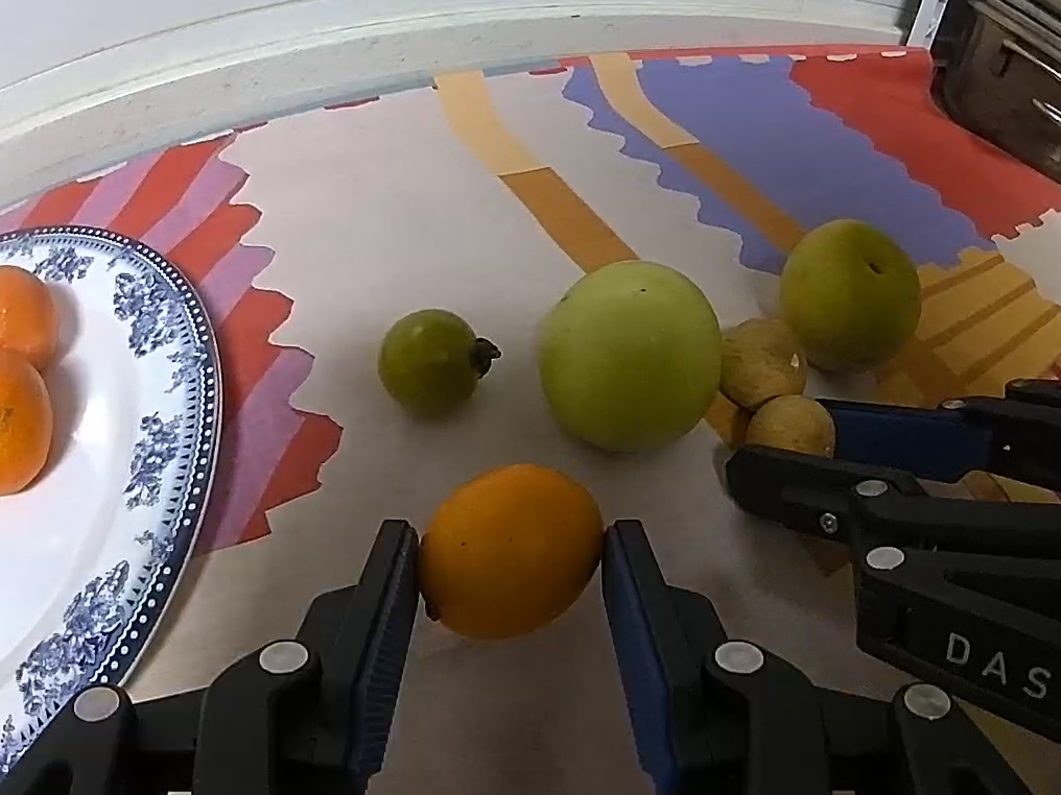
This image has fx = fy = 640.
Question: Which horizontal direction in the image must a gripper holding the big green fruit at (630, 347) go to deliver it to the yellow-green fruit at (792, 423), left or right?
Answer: Right

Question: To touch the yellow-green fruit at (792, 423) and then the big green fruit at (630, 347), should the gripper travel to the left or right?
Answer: Left

